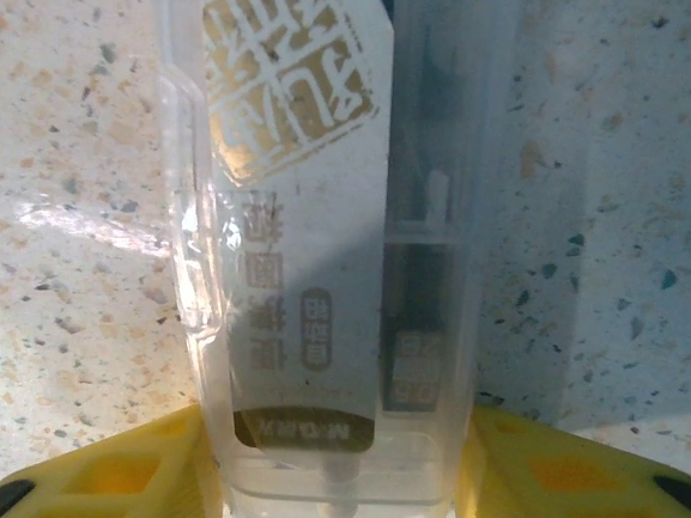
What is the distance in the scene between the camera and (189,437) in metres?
0.076

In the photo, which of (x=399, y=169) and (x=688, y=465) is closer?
(x=399, y=169)

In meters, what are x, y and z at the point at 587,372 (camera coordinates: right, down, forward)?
(0.045, 0.021, 0.089)

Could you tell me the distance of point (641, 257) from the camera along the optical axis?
8.1 cm

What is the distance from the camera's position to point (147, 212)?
0.262ft

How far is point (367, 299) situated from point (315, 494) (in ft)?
0.127

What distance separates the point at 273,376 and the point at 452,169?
4.0cm

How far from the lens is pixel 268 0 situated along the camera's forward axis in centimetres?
5.4

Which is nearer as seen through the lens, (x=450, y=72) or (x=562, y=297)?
(x=450, y=72)

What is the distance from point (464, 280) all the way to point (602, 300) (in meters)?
0.032

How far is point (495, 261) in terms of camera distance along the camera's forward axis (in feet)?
0.268

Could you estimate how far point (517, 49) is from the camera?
0.227ft

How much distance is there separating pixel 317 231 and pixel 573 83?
0.148 feet

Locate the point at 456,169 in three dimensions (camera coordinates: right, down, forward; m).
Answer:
(0.015, -0.012, 0.064)

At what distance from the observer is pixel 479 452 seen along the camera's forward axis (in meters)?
0.076

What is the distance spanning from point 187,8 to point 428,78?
3.1cm

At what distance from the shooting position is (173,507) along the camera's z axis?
6.4cm

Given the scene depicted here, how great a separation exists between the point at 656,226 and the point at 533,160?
0.080 ft

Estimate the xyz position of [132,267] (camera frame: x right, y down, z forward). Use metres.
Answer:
(-0.039, 0.002, 0.083)

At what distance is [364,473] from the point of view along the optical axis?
0.258 ft

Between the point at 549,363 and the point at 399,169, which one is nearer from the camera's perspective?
the point at 399,169
